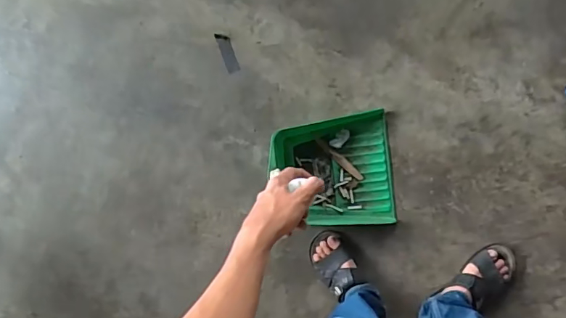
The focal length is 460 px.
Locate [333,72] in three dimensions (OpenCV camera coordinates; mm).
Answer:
(134, -229, 1233)

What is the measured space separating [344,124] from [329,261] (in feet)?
1.178

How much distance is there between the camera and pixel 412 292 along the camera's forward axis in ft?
3.944

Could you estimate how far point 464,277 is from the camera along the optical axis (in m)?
1.141

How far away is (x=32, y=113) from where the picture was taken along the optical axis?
4.490 ft

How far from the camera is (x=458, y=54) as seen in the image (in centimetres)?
118.3

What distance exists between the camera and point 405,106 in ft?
3.951

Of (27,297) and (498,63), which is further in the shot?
(27,297)

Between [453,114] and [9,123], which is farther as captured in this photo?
[9,123]

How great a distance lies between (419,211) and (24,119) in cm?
116.2

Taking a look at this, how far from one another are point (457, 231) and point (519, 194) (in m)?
0.177

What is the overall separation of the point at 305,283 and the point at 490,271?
465 millimetres

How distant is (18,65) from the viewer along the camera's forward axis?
1.365 metres

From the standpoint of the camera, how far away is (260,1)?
1244 mm

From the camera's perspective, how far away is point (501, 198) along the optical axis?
1.164 metres

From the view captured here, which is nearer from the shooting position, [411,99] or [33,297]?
[411,99]

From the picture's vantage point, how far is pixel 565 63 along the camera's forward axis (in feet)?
3.791

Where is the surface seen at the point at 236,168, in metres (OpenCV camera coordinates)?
(-0.128, 0.025, 1.282)

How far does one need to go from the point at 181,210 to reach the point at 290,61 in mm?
509

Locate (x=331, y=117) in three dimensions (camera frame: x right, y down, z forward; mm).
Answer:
(131, -112, 1260)

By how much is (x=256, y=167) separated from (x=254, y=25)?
38.6 cm
